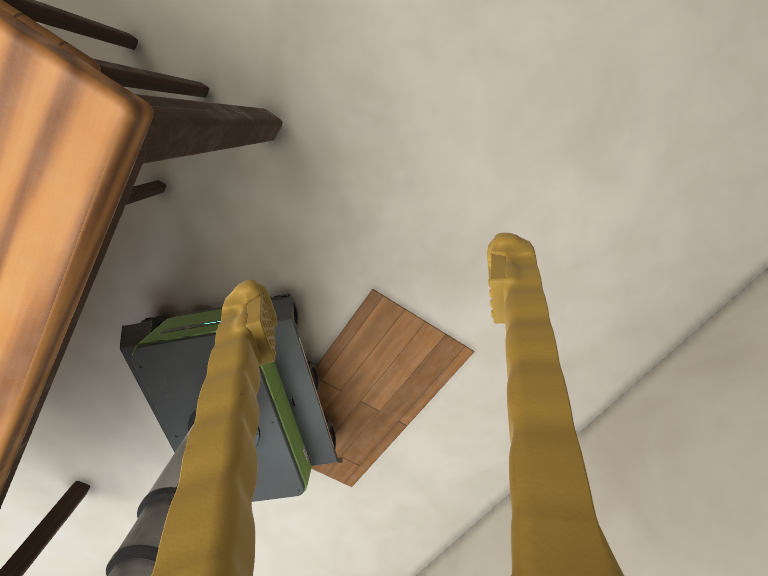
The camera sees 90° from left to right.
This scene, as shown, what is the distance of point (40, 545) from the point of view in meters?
1.264

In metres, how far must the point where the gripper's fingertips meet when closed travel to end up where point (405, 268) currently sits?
0.966

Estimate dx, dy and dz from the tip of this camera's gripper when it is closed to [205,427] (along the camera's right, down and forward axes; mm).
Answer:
(-40, 36, -83)

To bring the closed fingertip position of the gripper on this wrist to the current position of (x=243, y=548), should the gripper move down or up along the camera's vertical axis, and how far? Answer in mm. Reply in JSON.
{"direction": "down", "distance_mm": 50}

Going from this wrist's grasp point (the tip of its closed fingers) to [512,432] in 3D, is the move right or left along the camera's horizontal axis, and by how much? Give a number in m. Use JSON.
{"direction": "right", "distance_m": 0.029}

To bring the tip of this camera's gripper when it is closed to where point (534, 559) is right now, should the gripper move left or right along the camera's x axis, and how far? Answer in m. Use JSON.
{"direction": "right", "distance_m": 0.023}

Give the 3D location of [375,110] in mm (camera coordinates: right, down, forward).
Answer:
(-21, -448, 966)

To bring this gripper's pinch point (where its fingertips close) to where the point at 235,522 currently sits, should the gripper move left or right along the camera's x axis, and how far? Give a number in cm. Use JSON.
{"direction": "left", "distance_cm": 2.4}

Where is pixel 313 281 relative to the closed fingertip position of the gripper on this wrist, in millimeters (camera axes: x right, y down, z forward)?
(-209, -17, 977)

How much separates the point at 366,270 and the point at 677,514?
105.9 cm

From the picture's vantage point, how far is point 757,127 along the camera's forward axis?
0.989 meters

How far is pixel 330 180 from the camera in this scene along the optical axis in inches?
40.67

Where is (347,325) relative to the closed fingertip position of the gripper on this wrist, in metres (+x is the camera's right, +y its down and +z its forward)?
(-0.112, 0.121, 1.029)

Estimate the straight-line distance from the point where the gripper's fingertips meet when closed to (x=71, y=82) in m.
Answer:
0.297

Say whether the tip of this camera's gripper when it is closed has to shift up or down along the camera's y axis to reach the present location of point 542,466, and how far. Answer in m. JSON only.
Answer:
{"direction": "down", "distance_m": 0.033}

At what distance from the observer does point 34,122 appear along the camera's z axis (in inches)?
11.63

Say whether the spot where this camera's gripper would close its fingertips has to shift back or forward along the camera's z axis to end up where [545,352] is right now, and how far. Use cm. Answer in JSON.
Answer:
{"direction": "back", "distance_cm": 8.1}

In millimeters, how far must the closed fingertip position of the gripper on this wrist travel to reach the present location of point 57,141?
306

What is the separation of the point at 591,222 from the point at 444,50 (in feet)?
2.002

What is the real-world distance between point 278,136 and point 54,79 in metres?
0.743
